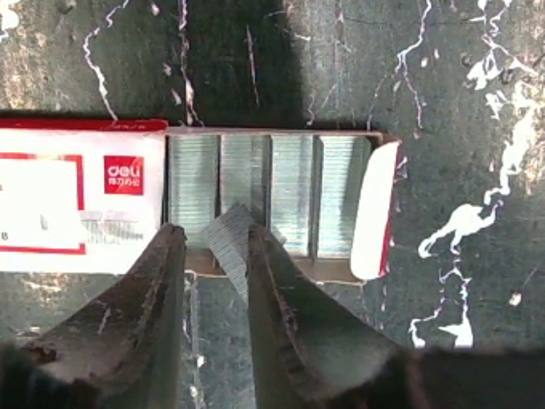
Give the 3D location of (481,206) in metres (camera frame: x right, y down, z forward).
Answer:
(0.057, 0.000, 0.177)

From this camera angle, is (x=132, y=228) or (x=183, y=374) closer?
(x=132, y=228)

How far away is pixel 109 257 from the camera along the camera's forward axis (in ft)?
0.531

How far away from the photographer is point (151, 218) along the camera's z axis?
0.522ft

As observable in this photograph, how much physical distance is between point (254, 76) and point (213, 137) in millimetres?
19

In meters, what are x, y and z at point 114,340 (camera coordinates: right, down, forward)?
(-0.021, 0.018, 0.083)

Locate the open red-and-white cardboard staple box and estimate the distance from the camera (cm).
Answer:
(28, 194), 15.4 cm

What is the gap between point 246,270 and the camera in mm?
167

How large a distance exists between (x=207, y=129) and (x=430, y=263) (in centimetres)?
7.4

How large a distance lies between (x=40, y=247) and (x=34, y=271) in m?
0.018

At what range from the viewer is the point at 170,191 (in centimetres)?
16.3

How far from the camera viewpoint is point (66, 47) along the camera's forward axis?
153 mm

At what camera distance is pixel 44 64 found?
15.4 cm

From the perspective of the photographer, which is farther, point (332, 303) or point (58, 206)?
point (58, 206)

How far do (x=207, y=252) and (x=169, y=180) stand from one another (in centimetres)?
2.3

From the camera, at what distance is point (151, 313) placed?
0.315 feet

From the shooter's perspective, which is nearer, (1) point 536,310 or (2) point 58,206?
(2) point 58,206

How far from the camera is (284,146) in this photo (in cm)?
16.4
